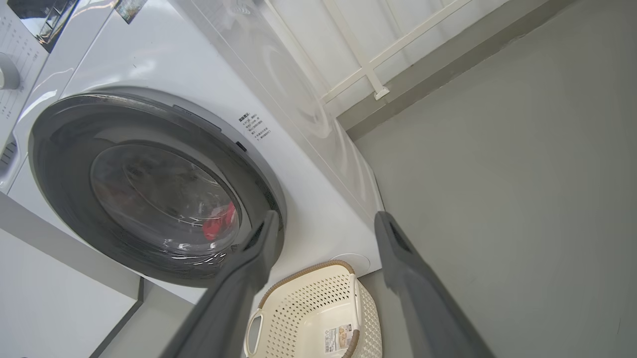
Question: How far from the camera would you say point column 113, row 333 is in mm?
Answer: 1598 mm

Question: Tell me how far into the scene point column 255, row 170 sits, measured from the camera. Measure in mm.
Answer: 389 mm

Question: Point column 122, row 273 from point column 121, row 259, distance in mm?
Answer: 1436 mm

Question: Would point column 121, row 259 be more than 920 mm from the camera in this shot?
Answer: No

